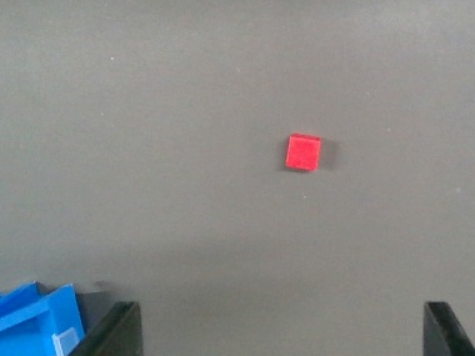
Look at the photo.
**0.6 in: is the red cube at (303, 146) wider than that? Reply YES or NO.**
YES

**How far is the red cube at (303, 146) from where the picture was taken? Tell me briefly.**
The distance between the lens and the red cube at (303, 146) is 22.1 in.

